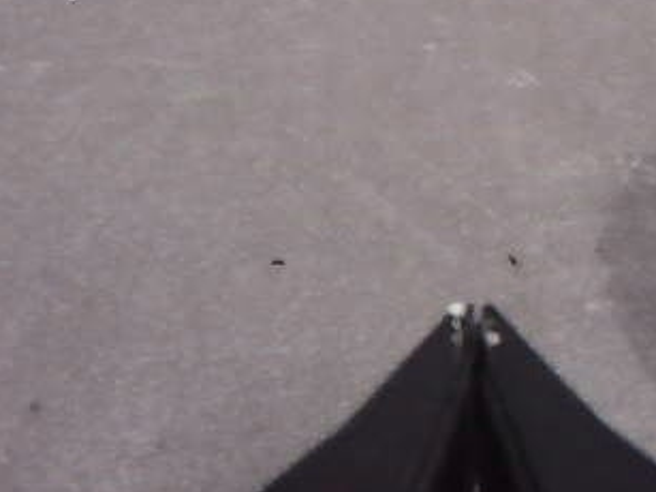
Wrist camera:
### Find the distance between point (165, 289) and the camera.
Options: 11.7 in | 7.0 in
11.7 in

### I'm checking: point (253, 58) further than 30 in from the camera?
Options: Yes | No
No

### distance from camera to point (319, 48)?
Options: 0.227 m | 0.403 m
0.403 m

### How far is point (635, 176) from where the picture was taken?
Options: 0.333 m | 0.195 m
0.333 m

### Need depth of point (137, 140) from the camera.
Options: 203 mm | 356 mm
356 mm

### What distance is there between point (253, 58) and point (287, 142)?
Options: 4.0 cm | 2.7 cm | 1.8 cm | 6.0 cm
6.0 cm

